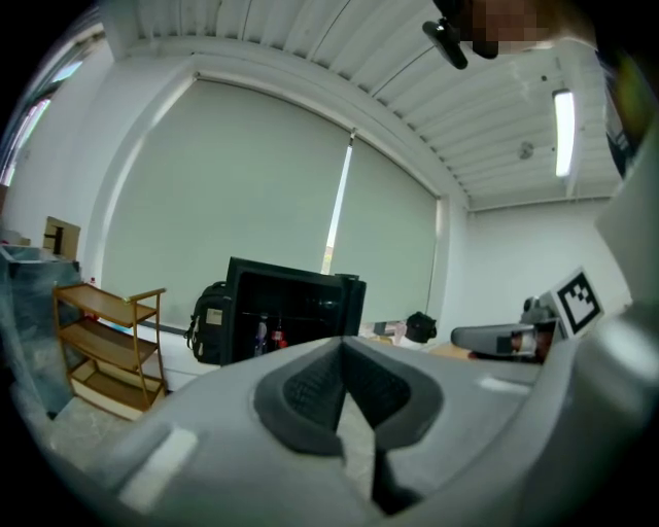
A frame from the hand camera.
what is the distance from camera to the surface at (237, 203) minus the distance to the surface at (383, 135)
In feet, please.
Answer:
-1.7 feet
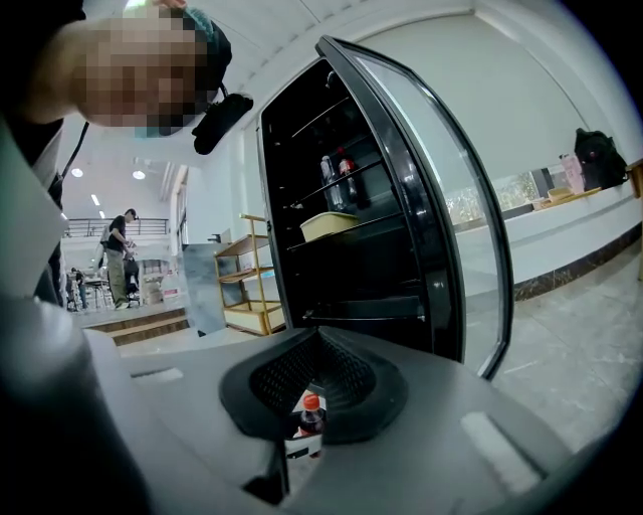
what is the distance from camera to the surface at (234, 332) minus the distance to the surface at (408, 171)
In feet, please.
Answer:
2.9 feet
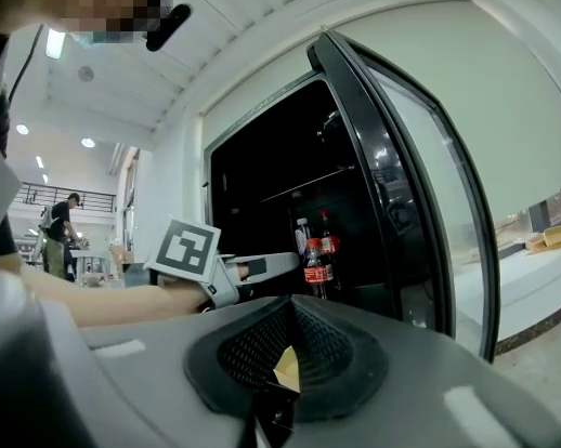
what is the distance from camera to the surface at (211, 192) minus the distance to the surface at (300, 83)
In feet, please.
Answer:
0.4 feet
